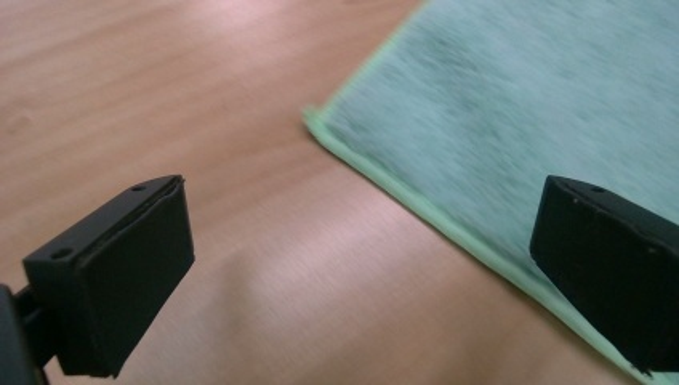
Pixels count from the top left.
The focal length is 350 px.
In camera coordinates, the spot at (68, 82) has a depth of 15.3 cm.
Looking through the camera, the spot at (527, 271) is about 12.0 cm away.
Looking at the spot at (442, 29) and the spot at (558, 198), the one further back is the spot at (442, 29).
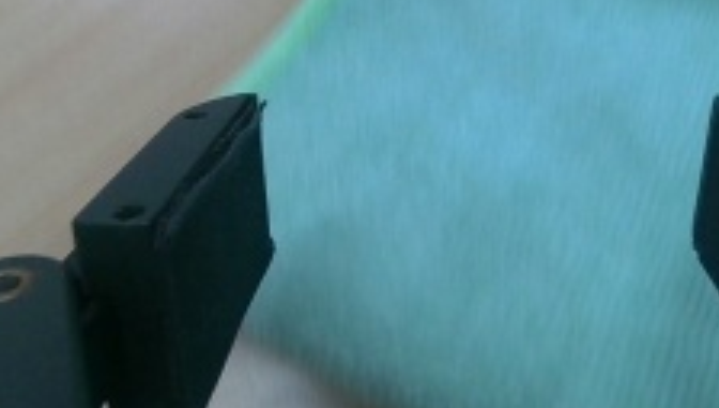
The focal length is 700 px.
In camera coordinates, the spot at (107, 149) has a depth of 16.3 cm.
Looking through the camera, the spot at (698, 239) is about 10.4 cm away.
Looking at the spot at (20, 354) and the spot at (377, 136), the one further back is the spot at (377, 136).
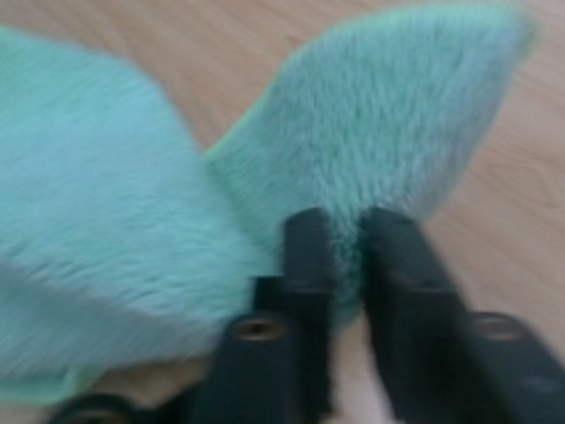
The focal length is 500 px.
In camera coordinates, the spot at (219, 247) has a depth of 13.0 cm.
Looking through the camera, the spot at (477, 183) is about 20.8 cm away.
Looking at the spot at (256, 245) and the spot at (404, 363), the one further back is the spot at (256, 245).
